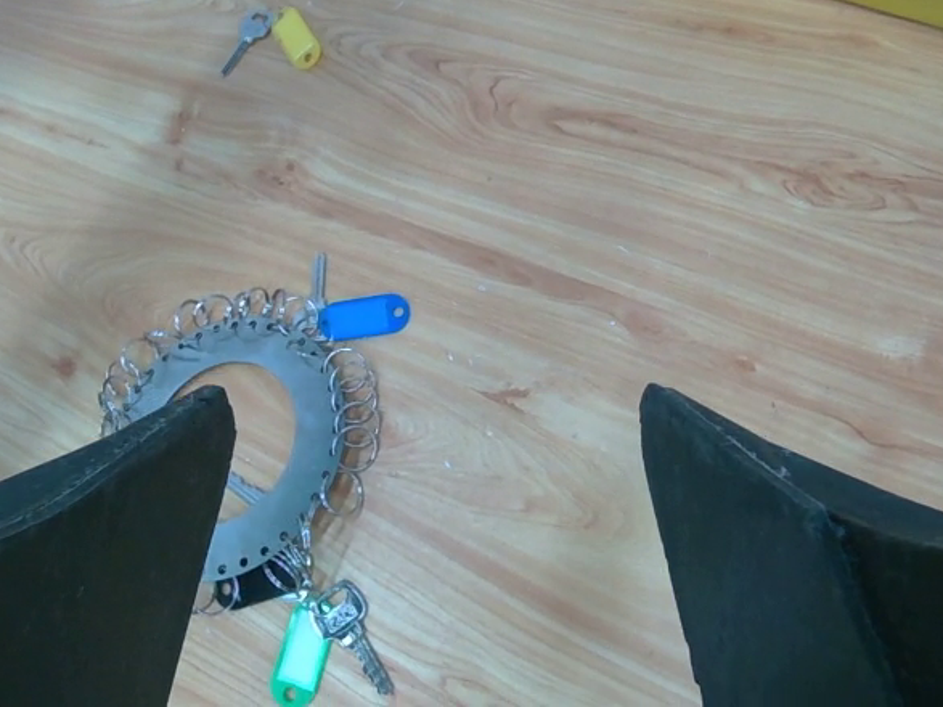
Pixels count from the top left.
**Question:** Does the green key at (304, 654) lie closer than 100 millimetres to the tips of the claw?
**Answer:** No.

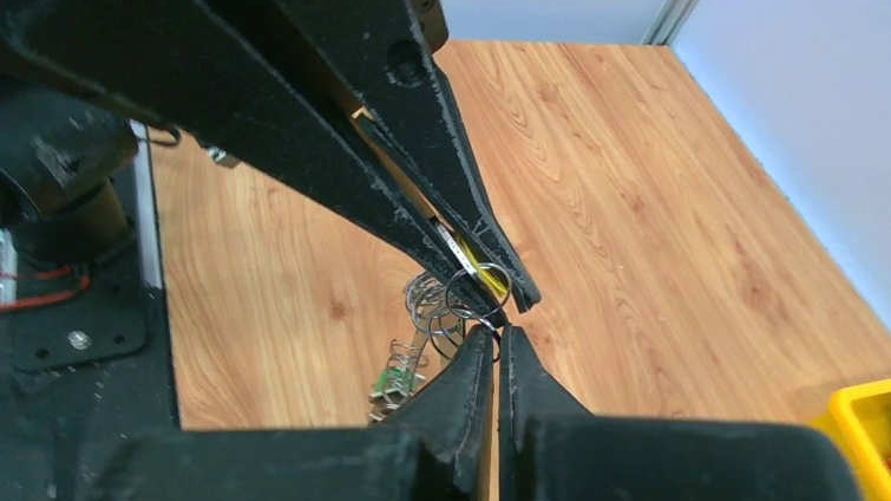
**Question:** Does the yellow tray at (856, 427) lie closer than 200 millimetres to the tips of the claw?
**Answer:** No.

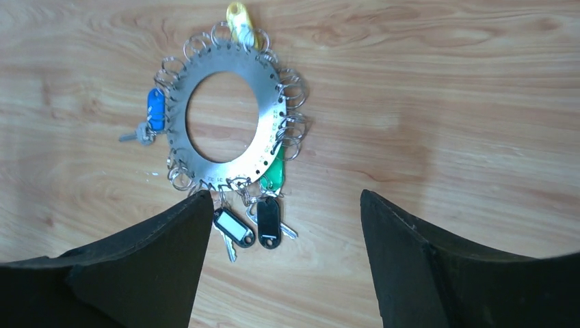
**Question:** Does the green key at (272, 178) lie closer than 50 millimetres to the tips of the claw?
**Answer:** No.

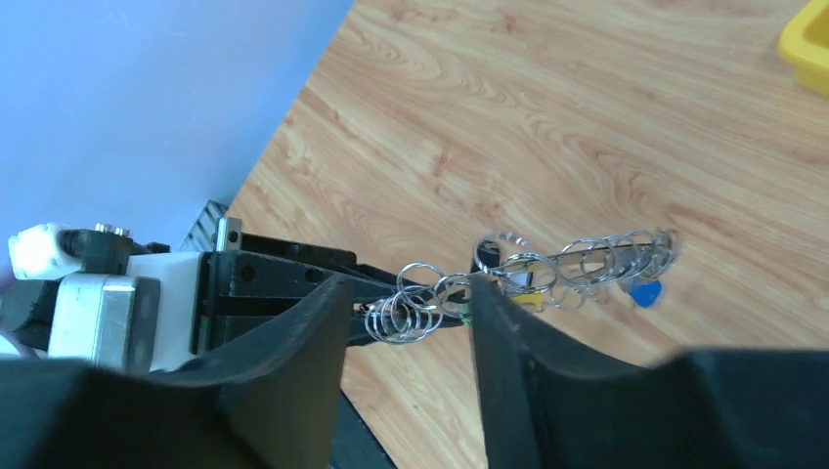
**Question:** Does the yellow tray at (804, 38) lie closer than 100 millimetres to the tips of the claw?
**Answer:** No.

